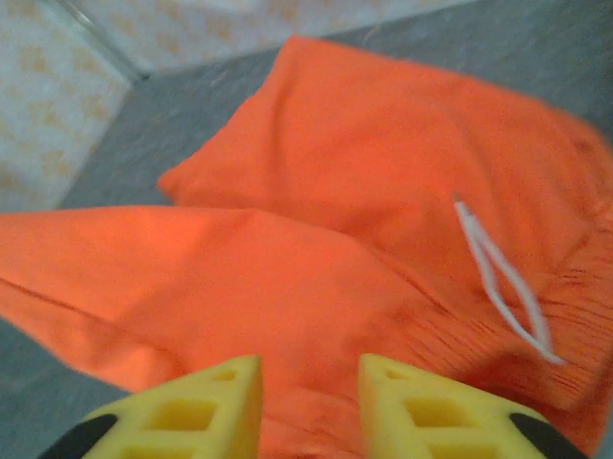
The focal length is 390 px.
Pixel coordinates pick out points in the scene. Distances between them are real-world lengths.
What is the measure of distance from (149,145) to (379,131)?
0.438 m

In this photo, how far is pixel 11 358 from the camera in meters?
0.549

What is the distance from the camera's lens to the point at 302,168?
0.411 metres

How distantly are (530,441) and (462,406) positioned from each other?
0.52 inches

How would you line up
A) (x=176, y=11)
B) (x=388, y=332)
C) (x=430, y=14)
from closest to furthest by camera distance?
(x=388, y=332) < (x=430, y=14) < (x=176, y=11)

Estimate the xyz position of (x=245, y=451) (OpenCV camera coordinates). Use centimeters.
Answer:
(-1.1, 4.1, 7.1)

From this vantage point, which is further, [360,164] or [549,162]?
[360,164]

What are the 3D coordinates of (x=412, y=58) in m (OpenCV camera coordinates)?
(0.122, -0.197, 0.441)

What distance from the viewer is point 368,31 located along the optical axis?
50.8 centimetres

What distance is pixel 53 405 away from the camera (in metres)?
0.457

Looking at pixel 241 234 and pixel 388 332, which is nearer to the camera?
pixel 388 332

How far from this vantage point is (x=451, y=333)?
0.764 feet

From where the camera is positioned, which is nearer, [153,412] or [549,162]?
[153,412]

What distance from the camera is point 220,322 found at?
308 mm

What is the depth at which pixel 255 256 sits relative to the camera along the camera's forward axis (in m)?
0.326

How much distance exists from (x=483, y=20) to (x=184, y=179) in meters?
0.401

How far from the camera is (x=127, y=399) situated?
7.0 cm

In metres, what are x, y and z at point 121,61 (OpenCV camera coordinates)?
(-0.392, -0.355, 0.815)

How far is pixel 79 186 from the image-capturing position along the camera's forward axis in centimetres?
71.3

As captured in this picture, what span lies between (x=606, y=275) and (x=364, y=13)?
46.5cm

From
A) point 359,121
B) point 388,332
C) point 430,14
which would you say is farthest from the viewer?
point 430,14

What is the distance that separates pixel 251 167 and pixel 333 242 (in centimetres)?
18.6

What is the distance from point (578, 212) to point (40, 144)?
33.09 inches
